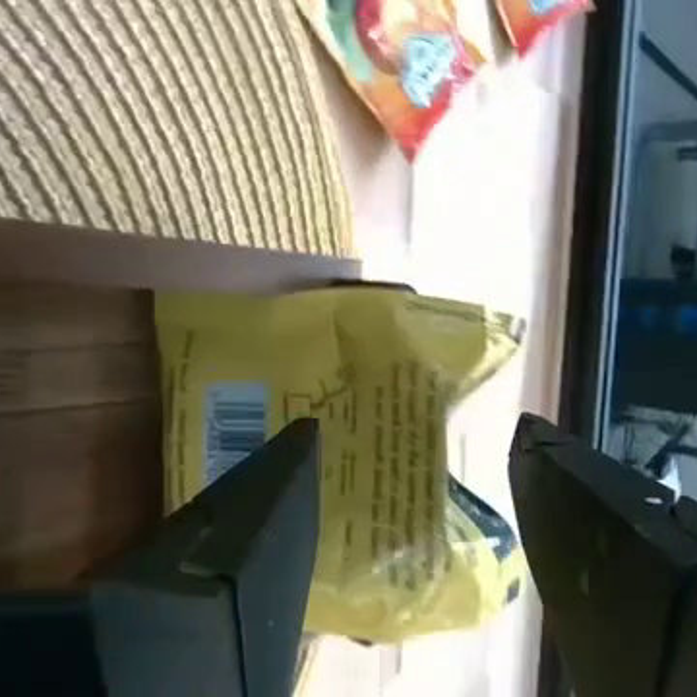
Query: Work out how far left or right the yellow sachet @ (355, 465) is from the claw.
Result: Left by 0.5 inches
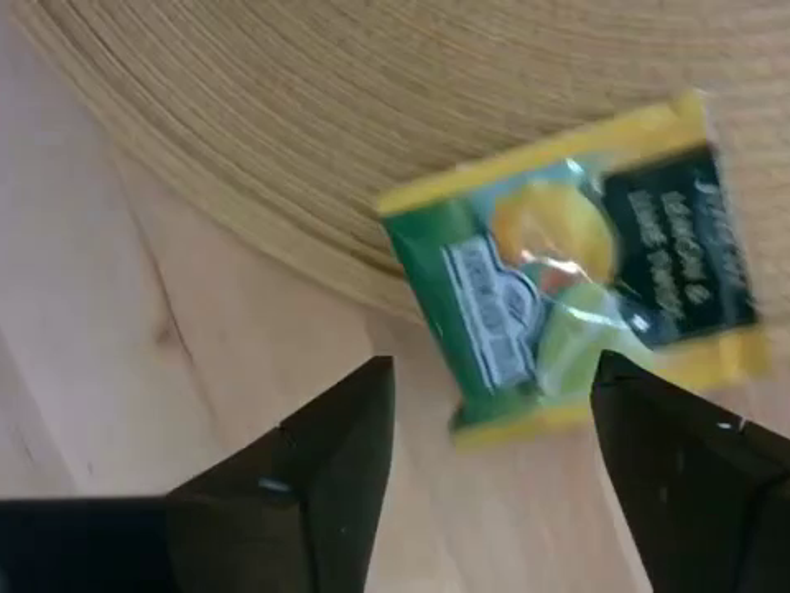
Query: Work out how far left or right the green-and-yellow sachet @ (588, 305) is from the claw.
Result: Right by 0.8 inches
